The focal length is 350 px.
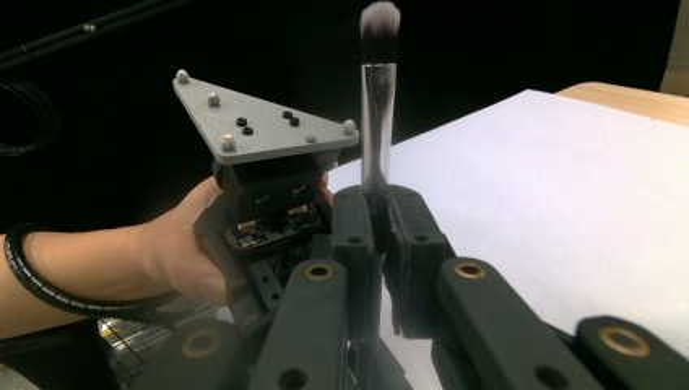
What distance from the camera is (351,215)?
91mm

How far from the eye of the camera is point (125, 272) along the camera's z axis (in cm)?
23.8

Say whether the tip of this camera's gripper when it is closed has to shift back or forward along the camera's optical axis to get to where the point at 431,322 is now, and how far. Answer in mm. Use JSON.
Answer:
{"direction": "back", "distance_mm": 32}

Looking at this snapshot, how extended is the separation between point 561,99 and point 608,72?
896 mm

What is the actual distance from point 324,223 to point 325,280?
0.118 meters

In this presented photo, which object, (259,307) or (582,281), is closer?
(259,307)

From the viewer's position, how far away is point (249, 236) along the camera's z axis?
0.166 m

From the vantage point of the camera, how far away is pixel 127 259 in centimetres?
23.2

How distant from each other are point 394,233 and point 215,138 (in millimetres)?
82

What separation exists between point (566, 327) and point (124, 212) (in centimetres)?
140.5

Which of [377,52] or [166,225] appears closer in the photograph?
[377,52]

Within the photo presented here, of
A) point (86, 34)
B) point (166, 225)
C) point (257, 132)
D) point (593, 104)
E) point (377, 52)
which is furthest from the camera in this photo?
point (86, 34)

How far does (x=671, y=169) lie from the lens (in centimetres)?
30.8

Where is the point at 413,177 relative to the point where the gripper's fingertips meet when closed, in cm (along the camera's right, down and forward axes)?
(7.7, -2.7, 32.3)

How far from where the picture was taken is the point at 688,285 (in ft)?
0.727

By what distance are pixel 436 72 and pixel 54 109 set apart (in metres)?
1.269

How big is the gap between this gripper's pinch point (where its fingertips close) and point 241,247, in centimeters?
7.6

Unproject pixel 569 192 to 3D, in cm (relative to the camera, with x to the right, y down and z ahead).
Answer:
(21.0, -0.2, 32.6)

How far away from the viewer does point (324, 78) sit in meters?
1.201

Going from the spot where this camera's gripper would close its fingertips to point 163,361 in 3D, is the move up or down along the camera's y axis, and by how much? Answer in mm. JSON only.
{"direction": "down", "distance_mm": 18}

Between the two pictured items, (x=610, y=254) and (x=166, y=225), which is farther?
(x=610, y=254)

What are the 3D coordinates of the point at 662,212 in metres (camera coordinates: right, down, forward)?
(0.249, 0.014, 0.274)

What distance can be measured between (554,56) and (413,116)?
52.1cm

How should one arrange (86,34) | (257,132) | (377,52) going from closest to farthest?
(377,52)
(257,132)
(86,34)

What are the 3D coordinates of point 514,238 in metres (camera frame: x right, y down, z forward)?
(0.146, 0.037, 0.301)

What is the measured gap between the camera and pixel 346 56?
3.892 feet

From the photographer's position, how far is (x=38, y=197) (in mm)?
1190
